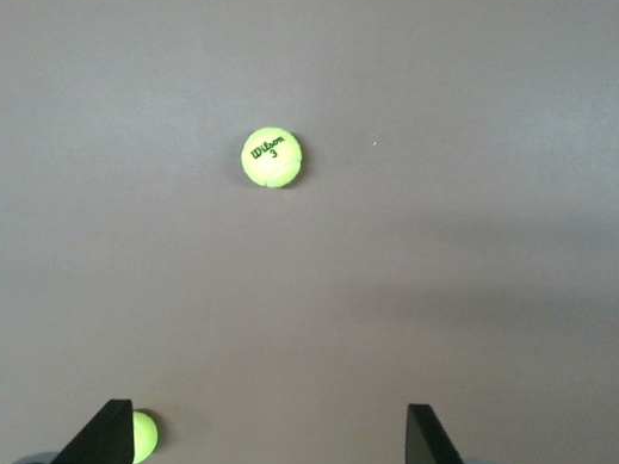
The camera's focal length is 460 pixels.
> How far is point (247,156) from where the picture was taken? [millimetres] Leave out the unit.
523
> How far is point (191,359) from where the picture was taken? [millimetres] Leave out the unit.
617
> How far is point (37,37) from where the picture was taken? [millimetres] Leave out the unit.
567
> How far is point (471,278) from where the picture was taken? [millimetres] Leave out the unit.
579
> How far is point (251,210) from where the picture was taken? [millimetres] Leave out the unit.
583
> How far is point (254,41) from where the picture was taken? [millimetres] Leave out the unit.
554
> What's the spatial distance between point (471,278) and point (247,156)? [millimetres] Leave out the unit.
313
